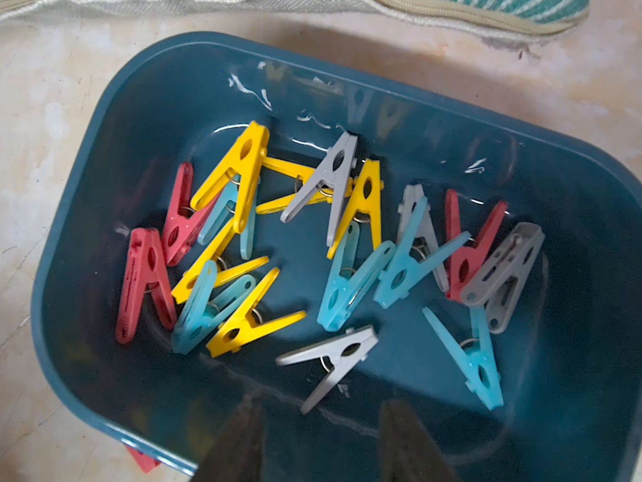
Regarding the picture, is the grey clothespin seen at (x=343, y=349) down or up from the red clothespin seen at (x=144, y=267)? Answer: Down
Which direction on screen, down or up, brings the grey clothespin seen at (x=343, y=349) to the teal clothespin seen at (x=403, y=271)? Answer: Up
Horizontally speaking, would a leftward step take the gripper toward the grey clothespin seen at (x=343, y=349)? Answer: No
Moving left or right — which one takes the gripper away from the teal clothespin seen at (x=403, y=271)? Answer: Left
